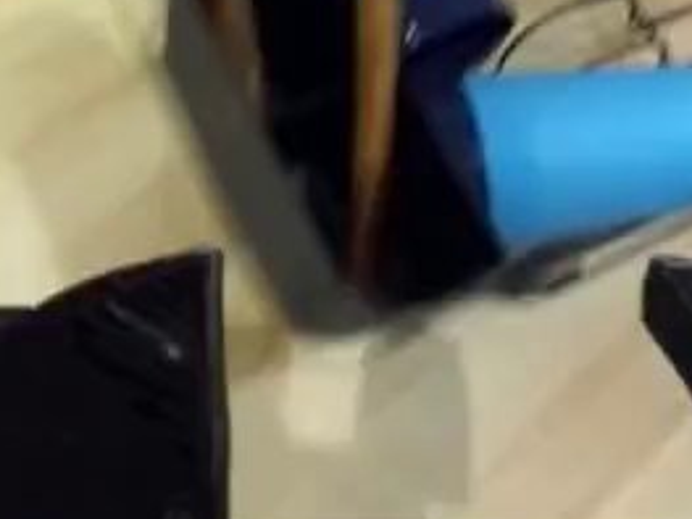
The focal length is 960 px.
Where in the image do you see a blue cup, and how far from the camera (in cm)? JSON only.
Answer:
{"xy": [614, 143], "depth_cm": 35.6}

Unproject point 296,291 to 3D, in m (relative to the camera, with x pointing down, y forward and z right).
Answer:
(0.011, 0.336, -0.018)

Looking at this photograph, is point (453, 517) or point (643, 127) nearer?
point (643, 127)

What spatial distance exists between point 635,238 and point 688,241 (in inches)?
1.09

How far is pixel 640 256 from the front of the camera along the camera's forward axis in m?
0.47

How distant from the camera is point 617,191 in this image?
14.18 inches

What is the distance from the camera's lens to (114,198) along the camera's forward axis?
39.9cm

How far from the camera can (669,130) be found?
360 mm

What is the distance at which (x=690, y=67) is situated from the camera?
0.38 meters

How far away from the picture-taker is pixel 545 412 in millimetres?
435

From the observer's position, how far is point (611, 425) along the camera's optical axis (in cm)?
44.2

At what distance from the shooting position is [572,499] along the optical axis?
1.407ft

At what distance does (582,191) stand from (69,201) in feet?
0.67

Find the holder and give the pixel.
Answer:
(296, 143)

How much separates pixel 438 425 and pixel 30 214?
19.3cm

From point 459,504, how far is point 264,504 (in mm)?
82

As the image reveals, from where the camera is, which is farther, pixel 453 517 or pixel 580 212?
pixel 453 517

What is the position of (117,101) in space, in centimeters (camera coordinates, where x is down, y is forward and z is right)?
(-6.9, 41.0, -10.1)

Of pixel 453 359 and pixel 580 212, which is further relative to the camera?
pixel 453 359
